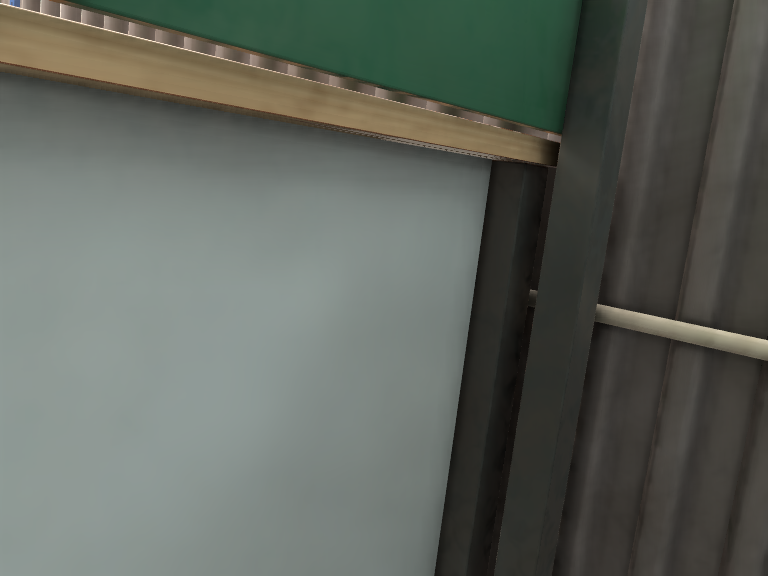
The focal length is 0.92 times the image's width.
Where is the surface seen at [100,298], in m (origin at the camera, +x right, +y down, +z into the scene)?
(-0.146, 0.005, 0.365)

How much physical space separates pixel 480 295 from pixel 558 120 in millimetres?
169

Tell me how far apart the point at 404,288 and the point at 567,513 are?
29.2cm

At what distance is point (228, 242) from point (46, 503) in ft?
0.555

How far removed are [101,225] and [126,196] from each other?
0.020 m

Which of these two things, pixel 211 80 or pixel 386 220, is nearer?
pixel 211 80

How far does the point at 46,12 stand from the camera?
4.200ft

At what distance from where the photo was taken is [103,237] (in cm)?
36.0

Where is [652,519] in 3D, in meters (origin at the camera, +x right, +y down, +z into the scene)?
(0.238, 0.205, 0.631)

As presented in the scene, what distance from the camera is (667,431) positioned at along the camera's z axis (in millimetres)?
619

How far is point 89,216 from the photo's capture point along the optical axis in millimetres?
352

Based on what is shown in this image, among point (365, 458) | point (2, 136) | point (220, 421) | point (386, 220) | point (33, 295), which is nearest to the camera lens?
point (2, 136)

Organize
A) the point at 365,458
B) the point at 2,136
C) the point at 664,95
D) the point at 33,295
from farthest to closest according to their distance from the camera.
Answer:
1. the point at 664,95
2. the point at 365,458
3. the point at 33,295
4. the point at 2,136

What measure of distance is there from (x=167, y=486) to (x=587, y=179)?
397 mm

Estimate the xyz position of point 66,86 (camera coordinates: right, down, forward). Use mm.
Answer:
(-148, -94, 332)

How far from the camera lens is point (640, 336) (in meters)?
0.652

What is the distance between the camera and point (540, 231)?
2.250ft

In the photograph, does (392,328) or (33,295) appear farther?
(392,328)

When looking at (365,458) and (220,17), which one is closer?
(220,17)

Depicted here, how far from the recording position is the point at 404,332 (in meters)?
0.577

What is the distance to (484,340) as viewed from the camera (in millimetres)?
653

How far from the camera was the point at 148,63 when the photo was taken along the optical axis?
1.043ft

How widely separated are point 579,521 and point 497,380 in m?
0.161
